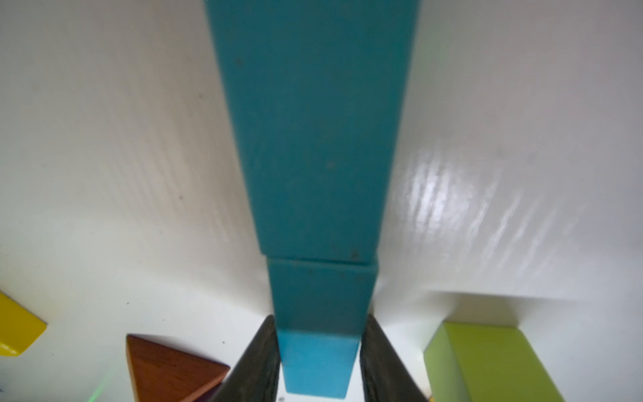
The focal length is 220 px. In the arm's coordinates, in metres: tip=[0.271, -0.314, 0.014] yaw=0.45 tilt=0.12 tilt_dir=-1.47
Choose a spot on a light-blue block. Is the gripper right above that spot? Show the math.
Light-blue block: at (318, 362)
Where the gripper would land: (321, 327)
Offset right in the picture ≈ 0.000 m
Offset up in the picture ≈ -0.005 m
Picture right, in the arm's axes = (cos(yaw), sin(yaw)) = (cos(0.45), sin(0.45)) = (0.900, 0.435)
Picture up, in the arm's axes = (-sin(yaw), cos(yaw)) = (-0.435, 0.900)
Move = offset right × picture right + offset up × picture up = 0.000 × (0.900, 0.435) + (-0.005) × (-0.435, 0.900) = (0.002, -0.005) m
Goal = tip + move = (0.271, -0.314) + (0.002, -0.005) = (0.273, -0.319) m
Length of the move = √(0.002² + (-0.005)²) = 0.005 m
Lined up (within 0.02 m)? 0.005 < 0.02, so yes
